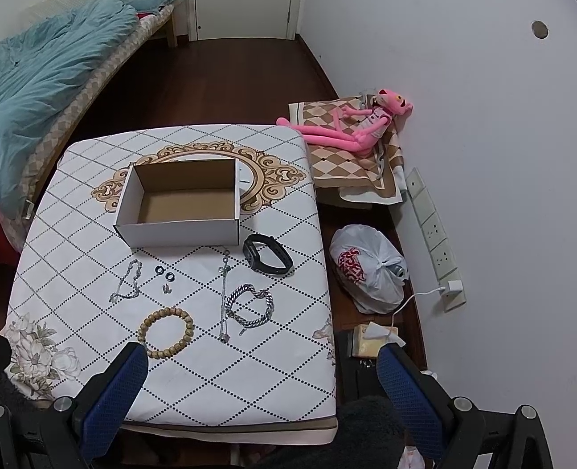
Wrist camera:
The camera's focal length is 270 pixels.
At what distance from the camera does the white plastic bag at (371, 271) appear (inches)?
29.4 inches
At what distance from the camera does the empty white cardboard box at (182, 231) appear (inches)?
14.7 inches
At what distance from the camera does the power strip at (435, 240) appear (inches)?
28.7 inches
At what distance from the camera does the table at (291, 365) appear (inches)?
13.4 inches
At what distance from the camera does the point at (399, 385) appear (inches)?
3.4 inches
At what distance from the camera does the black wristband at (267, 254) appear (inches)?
16.7 inches
